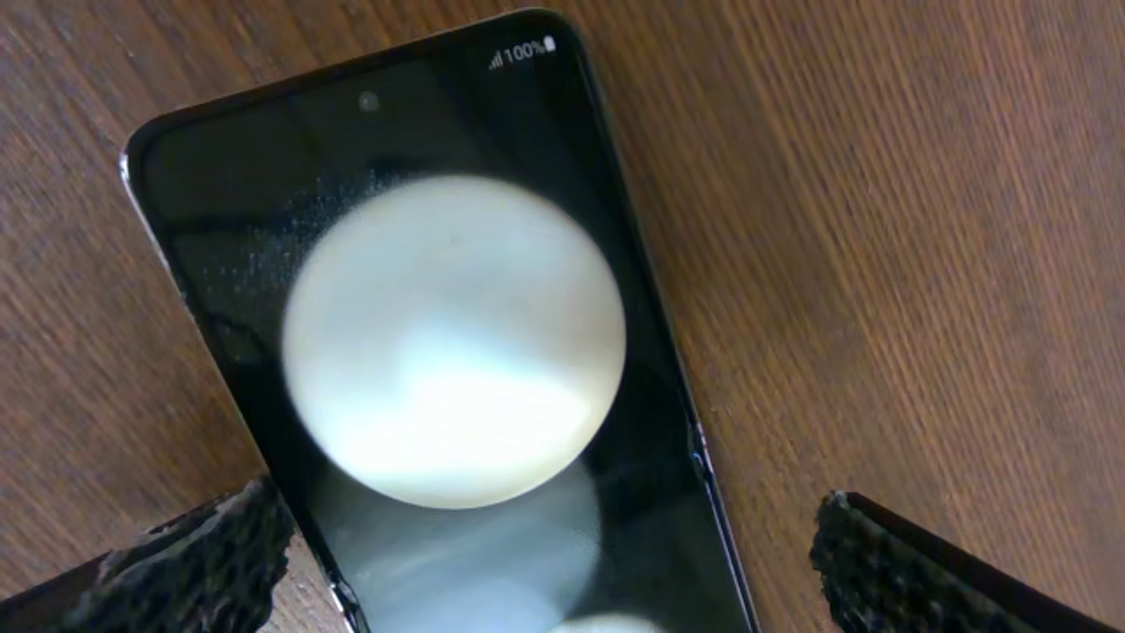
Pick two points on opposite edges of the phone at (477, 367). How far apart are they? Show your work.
True size ≈ 7.9 cm
Edge pixels: (254, 435), (662, 311)
Size in pixels = √((662 - 254)² + (435 - 311)²) = 426 px
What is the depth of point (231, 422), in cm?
10.5
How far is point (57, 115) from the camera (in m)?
0.09
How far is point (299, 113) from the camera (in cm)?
9.6
